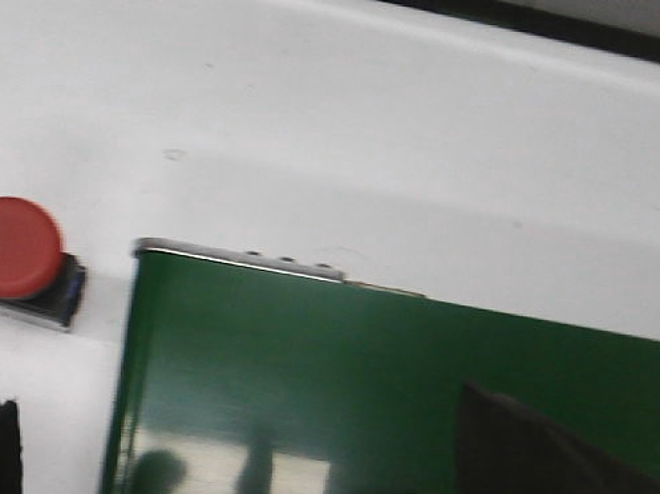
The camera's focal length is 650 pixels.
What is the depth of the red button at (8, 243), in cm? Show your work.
Physical size ≈ 3.7 cm
Edges: (8, 197), (8, 298)
Apparent size = 298 - 197 = 101 px
Distance from the camera = focal length × physical size / apparent size = 650 × 3.7 / 101 = 23.8 cm
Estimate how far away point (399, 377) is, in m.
0.244
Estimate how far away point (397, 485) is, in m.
0.233
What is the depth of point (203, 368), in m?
0.237
